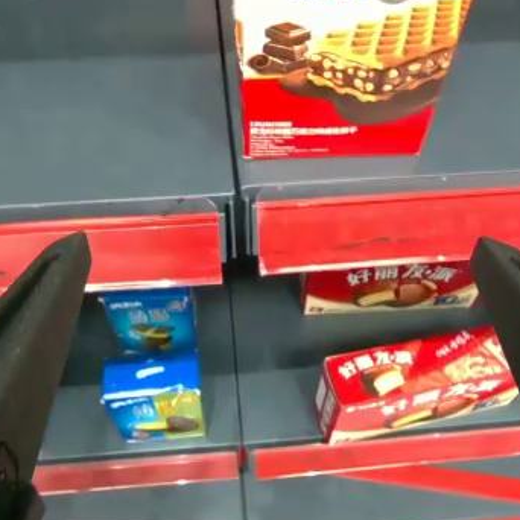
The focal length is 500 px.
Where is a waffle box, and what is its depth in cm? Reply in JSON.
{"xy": [344, 52], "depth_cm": 21.2}
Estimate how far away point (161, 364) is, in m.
0.503
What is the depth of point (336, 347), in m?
0.641
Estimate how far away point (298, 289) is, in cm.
69.1
